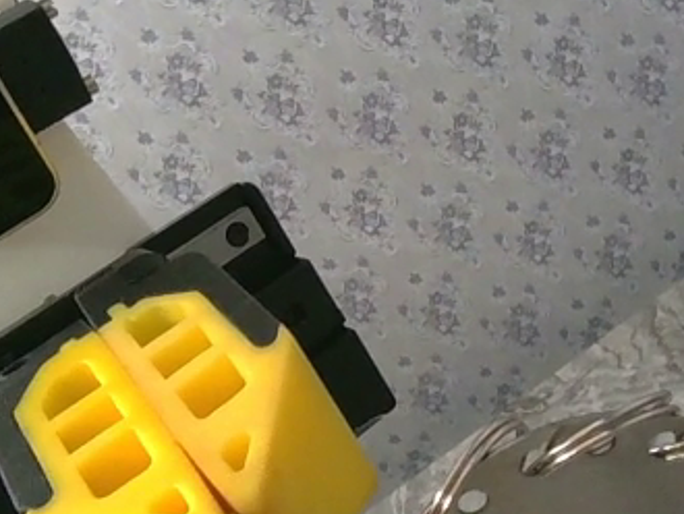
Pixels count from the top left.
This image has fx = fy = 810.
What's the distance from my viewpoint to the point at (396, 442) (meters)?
Approximately 0.84 meters.
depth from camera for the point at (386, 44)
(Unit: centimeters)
Looks like 72 centimeters.
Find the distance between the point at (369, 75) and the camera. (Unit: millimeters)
Approximately 727 millimeters.
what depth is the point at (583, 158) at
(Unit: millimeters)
781 millimeters or so.
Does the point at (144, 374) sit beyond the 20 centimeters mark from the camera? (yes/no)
no
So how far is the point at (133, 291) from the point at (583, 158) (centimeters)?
~69 centimeters
